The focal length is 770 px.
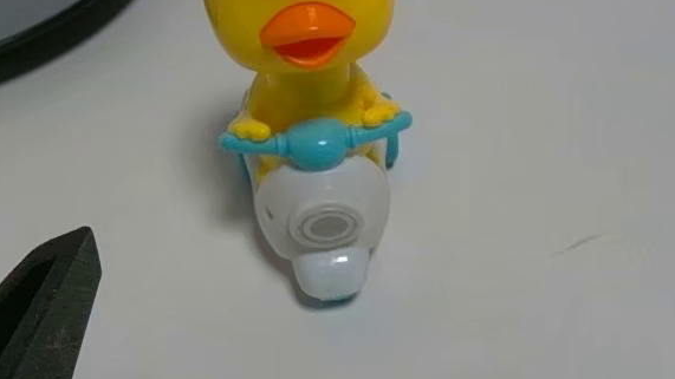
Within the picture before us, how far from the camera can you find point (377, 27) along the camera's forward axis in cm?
20.1

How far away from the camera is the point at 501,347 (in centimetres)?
22.0

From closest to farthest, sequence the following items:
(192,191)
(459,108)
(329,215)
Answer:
1. (329,215)
2. (192,191)
3. (459,108)

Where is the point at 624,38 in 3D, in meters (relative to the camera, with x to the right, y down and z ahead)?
(0.122, -0.063, 0.341)

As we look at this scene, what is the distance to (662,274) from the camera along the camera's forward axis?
23.9cm

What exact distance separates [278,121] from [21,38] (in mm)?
162

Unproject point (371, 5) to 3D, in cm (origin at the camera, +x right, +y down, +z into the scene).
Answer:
(0.8, -4.5, 19.7)

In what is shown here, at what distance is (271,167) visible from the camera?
0.741ft

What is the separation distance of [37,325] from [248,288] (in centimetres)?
14.4

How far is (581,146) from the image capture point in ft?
0.946

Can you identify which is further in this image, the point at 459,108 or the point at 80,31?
the point at 80,31

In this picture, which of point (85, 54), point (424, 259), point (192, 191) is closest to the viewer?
point (424, 259)

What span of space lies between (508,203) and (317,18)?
0.110 metres

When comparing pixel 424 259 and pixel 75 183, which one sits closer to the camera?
pixel 424 259

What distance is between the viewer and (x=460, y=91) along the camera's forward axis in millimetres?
318

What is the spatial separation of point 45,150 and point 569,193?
198 mm

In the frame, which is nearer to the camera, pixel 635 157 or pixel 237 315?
pixel 237 315

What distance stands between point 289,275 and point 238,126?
0.176ft

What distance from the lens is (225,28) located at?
0.199 meters

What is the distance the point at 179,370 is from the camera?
0.219 m

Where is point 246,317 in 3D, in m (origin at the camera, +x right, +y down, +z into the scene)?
(-0.028, 0.040, 0.234)

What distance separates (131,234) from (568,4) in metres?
0.224

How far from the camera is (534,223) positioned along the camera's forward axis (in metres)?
0.259
